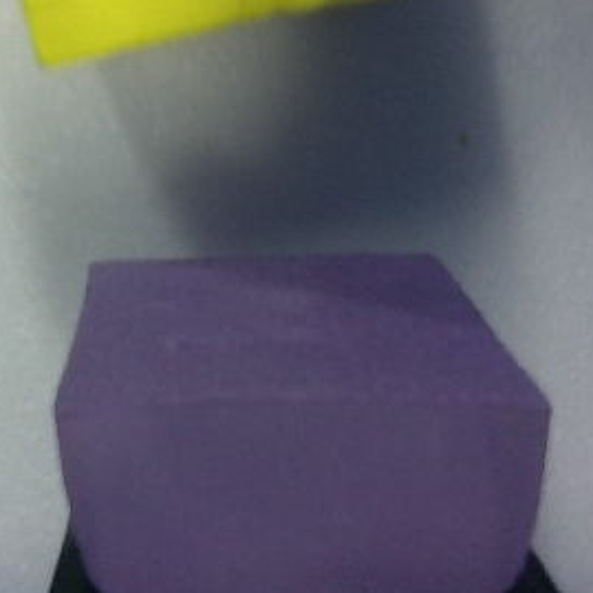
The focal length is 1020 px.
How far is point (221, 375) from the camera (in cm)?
12.2
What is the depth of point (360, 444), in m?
0.117
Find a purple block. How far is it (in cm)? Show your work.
Pixel: (300, 441)
Opposite edges: (67, 489), (538, 489)
Apparent size = 538 - 67 = 471 px
Actual size ≈ 5.5 cm
Depth = focal length · actual size / apparent size = 1020 · 5.5 / 471 = 11.9 cm
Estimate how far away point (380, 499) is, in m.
0.118
